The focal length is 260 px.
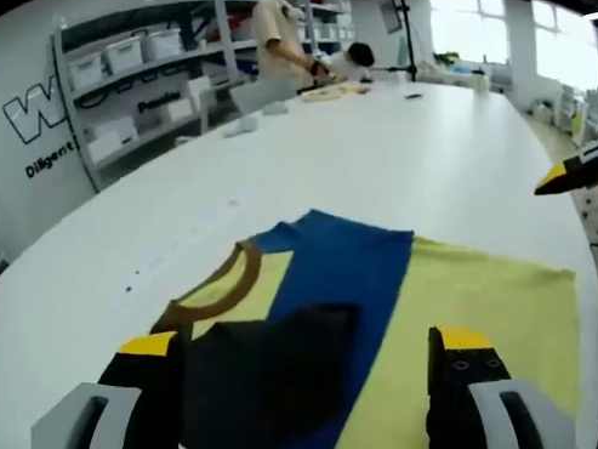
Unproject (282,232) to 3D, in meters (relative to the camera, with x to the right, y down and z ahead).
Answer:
(-0.023, 0.011, 0.343)

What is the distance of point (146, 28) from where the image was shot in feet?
5.602

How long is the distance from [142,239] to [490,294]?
1.681ft

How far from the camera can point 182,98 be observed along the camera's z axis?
2.057 metres

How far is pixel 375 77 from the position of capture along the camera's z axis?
163.3 cm

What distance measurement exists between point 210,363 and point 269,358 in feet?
0.188

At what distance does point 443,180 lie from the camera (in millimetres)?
396

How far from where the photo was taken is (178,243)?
369 millimetres

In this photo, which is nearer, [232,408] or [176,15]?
[232,408]

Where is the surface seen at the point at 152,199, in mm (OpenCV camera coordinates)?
(-340, -55, 526)

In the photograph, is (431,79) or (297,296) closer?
(297,296)

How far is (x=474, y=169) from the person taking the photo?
41.1 cm

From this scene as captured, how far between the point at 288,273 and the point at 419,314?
0.146 metres

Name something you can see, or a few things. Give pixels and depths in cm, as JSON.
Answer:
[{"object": "dark sleeve", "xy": [258, 380], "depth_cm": 18.2}]

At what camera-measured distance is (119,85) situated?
173.7 cm

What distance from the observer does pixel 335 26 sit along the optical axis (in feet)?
10.459

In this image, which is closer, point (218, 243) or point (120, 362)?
point (120, 362)

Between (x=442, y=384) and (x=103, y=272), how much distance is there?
46.1cm
